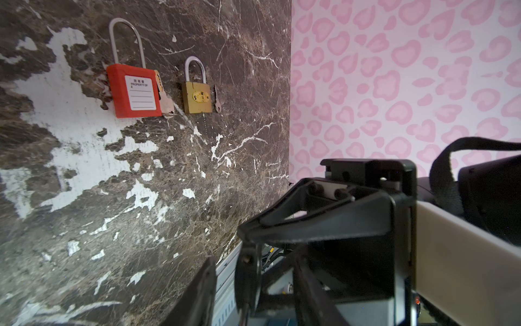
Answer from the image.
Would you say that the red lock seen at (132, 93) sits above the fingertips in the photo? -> Yes
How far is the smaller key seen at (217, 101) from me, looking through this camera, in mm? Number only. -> 317
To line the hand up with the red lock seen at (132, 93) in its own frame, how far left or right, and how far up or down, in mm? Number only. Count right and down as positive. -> [-115, -65]
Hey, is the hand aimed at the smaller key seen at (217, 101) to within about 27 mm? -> No
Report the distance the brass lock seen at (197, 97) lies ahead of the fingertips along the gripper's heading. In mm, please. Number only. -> 208
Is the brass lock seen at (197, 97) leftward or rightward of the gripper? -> left
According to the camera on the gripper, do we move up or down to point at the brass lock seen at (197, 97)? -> up
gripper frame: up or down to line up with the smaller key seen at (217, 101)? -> up
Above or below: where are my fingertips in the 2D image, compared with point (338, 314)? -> Above
